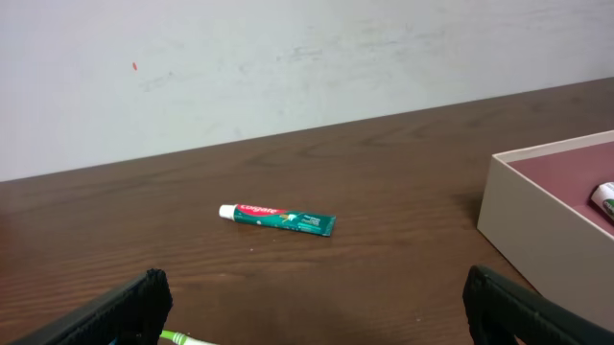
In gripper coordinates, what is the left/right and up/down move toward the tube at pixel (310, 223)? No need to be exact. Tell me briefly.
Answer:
Move 1 millimetre to the right and 140 millimetres down.
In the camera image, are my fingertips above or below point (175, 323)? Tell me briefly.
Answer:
The fingertips appear above point (175, 323) in the camera image.
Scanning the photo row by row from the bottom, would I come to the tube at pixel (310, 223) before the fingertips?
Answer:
No.
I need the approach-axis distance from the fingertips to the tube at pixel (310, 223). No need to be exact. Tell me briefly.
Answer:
Close to 230 millimetres.
